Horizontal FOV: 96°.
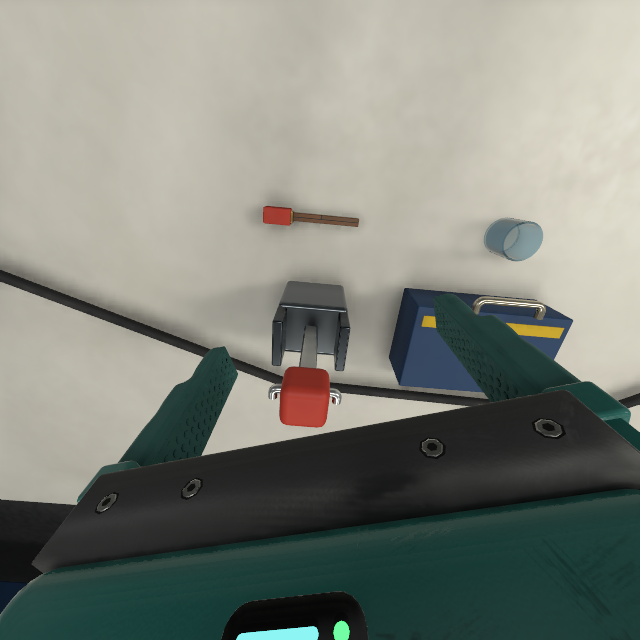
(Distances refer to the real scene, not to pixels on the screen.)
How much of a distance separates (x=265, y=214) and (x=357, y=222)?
155mm

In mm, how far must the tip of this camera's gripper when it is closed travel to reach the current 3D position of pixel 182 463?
96

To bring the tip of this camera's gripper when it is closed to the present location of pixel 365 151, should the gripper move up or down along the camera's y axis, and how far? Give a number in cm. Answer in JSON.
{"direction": "up", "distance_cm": 27.8}

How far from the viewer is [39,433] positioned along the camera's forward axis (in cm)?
73.2

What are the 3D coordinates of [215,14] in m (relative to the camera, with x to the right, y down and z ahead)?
(-0.142, -0.415, 0.387)

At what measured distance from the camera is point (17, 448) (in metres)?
0.76

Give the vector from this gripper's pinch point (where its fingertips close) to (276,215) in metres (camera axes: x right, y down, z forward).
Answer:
(-0.076, -0.181, 0.314)

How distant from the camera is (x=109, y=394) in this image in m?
0.67

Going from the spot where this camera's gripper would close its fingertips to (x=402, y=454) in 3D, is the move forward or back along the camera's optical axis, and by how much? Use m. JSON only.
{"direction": "back", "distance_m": 0.098}

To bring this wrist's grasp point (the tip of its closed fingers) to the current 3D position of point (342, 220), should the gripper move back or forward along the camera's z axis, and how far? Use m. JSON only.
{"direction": "forward", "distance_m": 0.334}

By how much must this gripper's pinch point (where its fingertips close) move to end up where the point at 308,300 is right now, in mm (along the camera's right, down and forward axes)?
(-23, -41, 303)

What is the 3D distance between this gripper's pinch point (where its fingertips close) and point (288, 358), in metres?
0.48

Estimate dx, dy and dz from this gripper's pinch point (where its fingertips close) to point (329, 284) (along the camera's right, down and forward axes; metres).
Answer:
(0.013, -0.077, 0.386)

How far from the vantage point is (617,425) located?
2.44 inches

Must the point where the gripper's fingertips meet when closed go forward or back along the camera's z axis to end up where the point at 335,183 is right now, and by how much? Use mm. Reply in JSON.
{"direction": "forward", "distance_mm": 321}

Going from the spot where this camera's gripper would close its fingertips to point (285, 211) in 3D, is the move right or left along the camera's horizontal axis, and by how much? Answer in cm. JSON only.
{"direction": "left", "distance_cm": 6.1}

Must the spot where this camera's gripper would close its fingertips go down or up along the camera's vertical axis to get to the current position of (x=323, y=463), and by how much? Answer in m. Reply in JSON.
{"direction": "down", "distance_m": 0.019}

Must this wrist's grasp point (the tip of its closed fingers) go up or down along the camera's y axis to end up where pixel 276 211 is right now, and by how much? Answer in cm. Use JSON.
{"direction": "up", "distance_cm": 18.7}
